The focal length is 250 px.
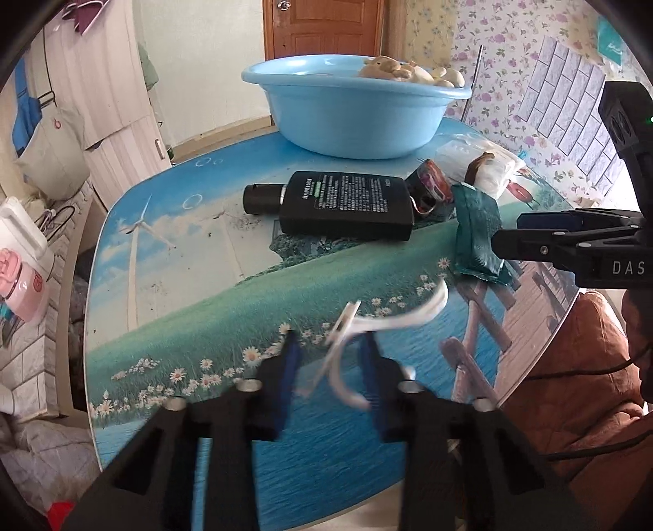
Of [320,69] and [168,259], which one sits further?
[320,69]

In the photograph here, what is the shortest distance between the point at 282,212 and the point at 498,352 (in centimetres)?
16.2

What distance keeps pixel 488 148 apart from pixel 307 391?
0.362 meters

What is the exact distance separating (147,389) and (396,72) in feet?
0.946

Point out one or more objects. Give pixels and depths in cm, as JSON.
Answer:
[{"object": "black bottle", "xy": [345, 204], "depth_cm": 15.7}, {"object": "white plastic hook", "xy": [392, 322], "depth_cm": 13.5}]

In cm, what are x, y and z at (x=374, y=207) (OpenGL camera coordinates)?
(2.9, 4.2, -15.4)

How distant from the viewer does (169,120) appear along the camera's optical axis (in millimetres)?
1063

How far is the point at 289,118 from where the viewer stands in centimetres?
20.2

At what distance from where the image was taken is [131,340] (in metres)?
0.124

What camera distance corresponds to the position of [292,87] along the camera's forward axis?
0.156 meters

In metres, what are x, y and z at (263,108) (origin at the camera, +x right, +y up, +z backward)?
(-0.428, 1.088, -1.361)

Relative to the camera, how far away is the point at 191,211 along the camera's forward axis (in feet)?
0.631

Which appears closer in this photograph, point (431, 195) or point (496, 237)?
point (496, 237)

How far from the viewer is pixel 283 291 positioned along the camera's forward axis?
14.6cm

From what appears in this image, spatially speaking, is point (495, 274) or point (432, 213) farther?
point (432, 213)

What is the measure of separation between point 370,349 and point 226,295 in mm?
92

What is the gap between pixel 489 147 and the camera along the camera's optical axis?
10.34 inches

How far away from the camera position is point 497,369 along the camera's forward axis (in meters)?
0.115
